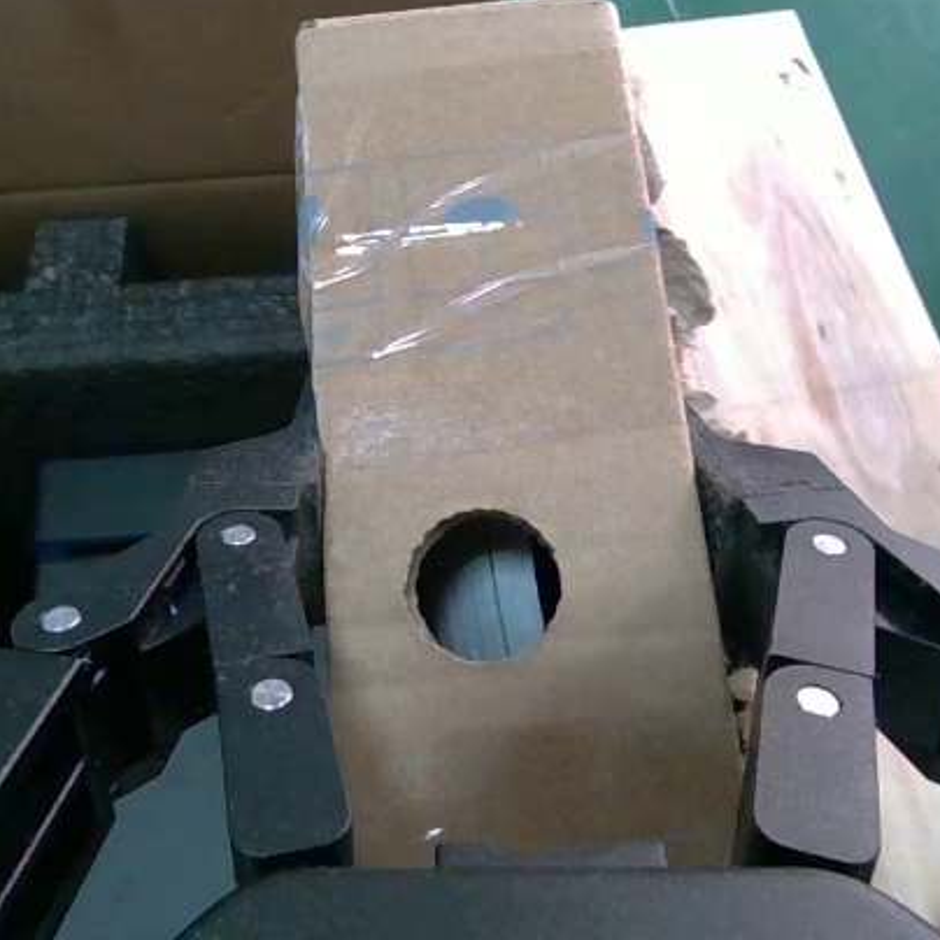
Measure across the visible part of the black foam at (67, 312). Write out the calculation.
True size ~ 9.9 cm
Edges: (37, 235), (123, 451)
Size in pixels = sqrt((123 - 37)**2 + (451 - 235)**2) = 232 px
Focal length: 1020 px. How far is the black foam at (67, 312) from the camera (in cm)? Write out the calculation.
Distance = focal length * true size / size in pixels = 1020 * 9.9 / 232 = 43.5 cm
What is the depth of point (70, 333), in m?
0.402
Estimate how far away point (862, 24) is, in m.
1.383
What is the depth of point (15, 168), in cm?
41.6
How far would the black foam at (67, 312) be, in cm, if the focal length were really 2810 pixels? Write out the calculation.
Distance = focal length * true size / size in pixels = 2810 * 9.9 / 232 = 119.9 cm
